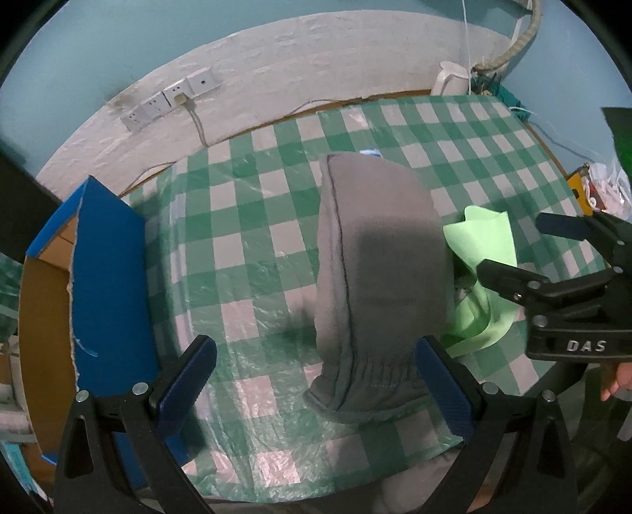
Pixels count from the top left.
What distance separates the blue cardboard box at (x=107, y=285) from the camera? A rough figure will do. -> 17 centimeters
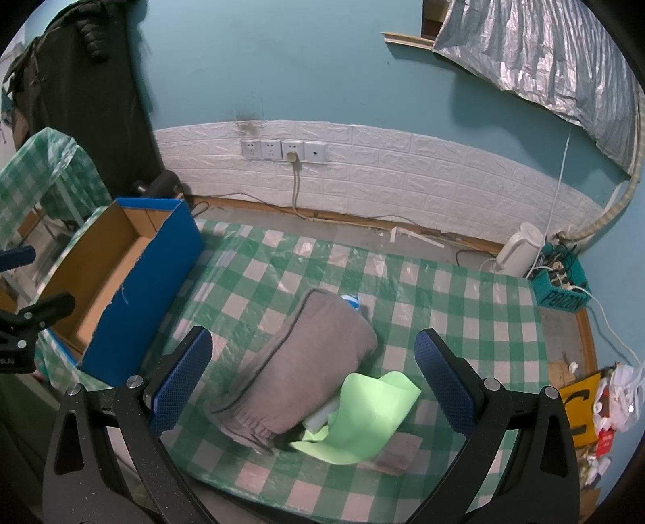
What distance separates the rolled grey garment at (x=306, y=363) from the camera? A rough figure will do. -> 24 centimeters
